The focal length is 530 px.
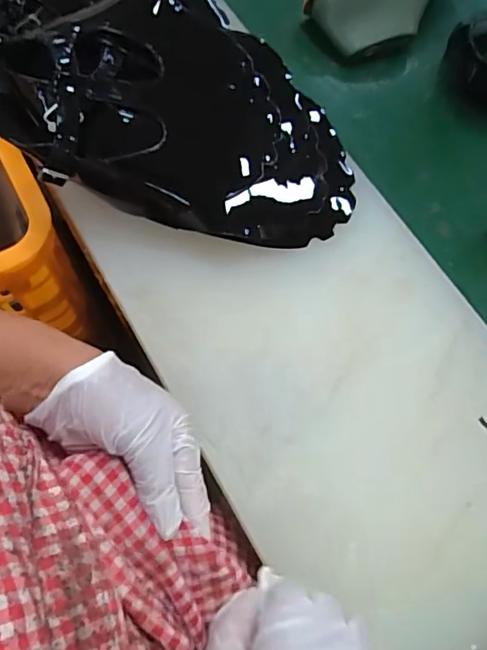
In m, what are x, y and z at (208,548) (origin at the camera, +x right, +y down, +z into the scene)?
(-0.020, 0.133, 0.323)

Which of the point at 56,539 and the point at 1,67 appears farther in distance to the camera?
the point at 1,67

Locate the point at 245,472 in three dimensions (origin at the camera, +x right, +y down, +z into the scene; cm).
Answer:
(0.2, 10.0, 36.6)

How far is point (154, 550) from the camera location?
1.044 feet

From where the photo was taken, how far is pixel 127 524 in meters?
0.319

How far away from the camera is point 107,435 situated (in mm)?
306

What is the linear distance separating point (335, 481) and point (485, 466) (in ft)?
0.371

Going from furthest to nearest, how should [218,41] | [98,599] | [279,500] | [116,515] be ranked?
[218,41]
[279,500]
[116,515]
[98,599]

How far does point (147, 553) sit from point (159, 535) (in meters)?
0.014

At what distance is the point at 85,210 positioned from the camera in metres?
0.416

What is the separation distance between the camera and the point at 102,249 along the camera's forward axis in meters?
0.415

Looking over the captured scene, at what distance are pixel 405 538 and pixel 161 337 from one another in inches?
8.72

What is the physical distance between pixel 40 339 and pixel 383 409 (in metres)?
0.241

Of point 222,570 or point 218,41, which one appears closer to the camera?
point 222,570

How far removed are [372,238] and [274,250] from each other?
88mm

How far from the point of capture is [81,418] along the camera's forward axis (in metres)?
0.310

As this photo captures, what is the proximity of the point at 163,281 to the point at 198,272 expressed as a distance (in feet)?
0.091

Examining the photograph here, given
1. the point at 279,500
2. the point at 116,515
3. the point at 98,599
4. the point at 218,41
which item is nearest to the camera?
the point at 98,599

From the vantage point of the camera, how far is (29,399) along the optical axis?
1.078ft

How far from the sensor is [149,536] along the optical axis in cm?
31.8

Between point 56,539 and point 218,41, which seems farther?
point 218,41

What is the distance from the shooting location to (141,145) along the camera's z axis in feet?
1.252

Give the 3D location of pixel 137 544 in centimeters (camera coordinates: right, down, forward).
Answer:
(-6.2, 12.8, 31.9)
